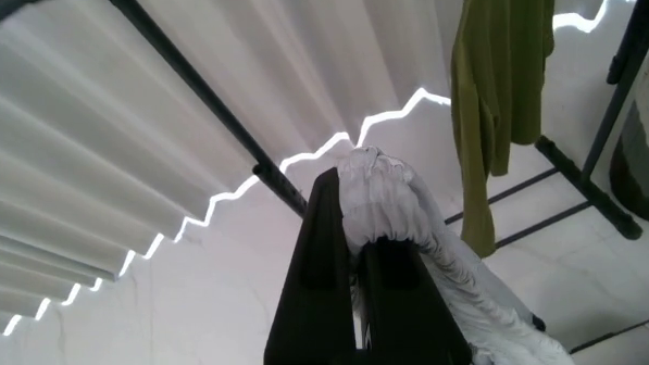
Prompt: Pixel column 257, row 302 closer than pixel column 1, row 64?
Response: no

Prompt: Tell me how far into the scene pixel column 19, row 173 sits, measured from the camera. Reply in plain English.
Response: Looks like 112.1 cm.

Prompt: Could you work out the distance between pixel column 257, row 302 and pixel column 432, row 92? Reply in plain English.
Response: 110.3 cm

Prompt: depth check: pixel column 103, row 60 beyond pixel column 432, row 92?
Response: no

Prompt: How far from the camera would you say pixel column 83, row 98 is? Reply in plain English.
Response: 103.4 cm, roughly.

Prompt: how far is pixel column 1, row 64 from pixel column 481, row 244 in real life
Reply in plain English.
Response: Roughly 124.4 cm in a straight line.

